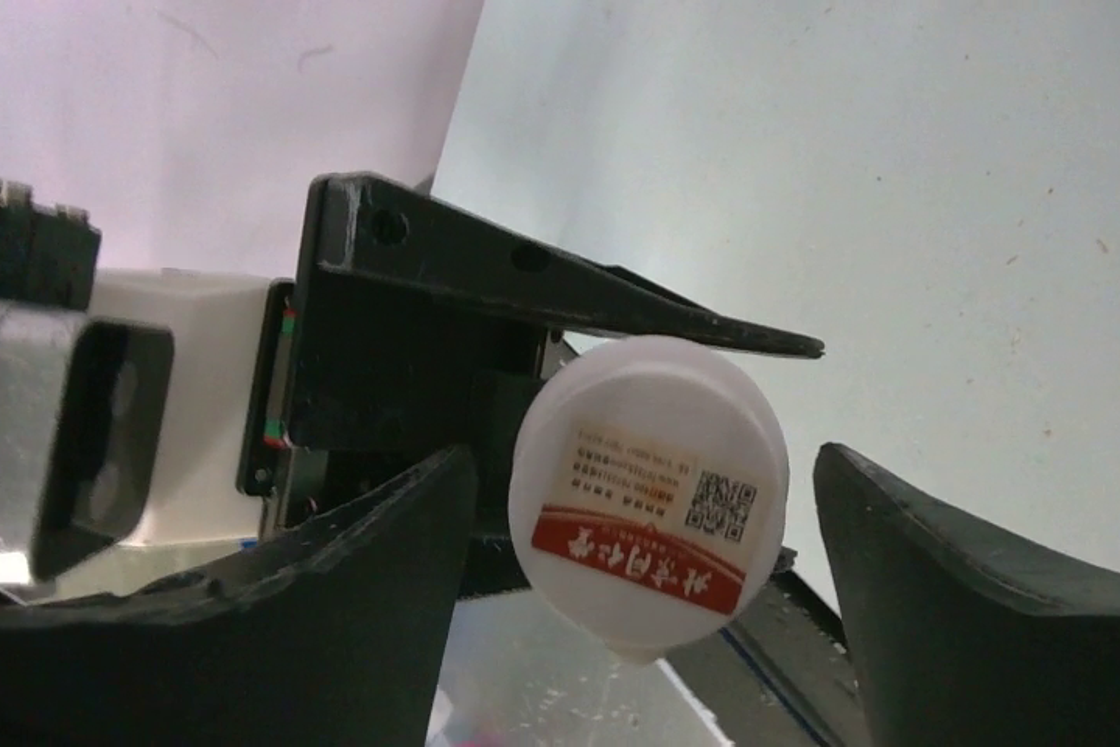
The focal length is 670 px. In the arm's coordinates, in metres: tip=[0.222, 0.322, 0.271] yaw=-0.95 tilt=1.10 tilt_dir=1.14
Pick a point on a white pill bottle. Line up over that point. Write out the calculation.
White pill bottle: at (649, 483)
Where the gripper would land: (1002, 409)
Error right in the image ≈ 0.022 m (measured parallel to the ground, though from here the point appears left of the landing spot)
Error up in the image ≈ -0.001 m
Image right, in the arm's axes = (cos(yaw), sin(yaw)) = (cos(-0.95), sin(-0.95)) = (0.582, -0.813)
Image up, in the arm's axes = (-sin(yaw), cos(yaw)) = (0.813, 0.582)
Move = error right · image right + error up · image up = 0.022 · (0.582, -0.813) + (-0.001) · (0.813, 0.582) = (0.012, -0.018) m
Target = tip + move = (0.222, 0.322) + (0.012, -0.018) = (0.234, 0.304) m
Distance to move = √(0.012² + (-0.018)²) = 0.022 m
Lined up before moving (within 0.02 m)? 0.022 ≥ 0.02, so no
